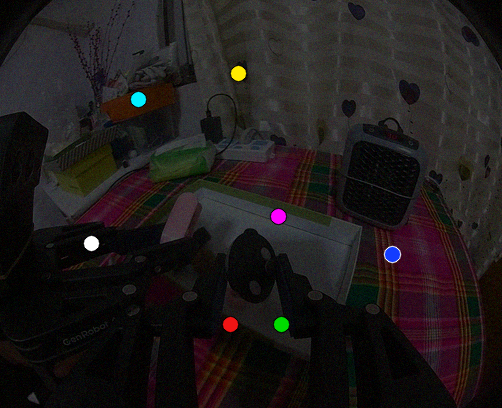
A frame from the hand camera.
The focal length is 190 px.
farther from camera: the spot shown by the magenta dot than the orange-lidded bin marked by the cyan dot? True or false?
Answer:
false
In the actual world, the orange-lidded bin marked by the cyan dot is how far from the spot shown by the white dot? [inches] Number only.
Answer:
20.3
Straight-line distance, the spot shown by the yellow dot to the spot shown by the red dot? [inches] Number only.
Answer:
21.9
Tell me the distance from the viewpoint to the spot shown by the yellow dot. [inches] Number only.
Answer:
17.1
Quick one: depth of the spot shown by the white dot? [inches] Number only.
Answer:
4.2
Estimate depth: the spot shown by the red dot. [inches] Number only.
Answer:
6.0
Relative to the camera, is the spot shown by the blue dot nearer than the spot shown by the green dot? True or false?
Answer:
false
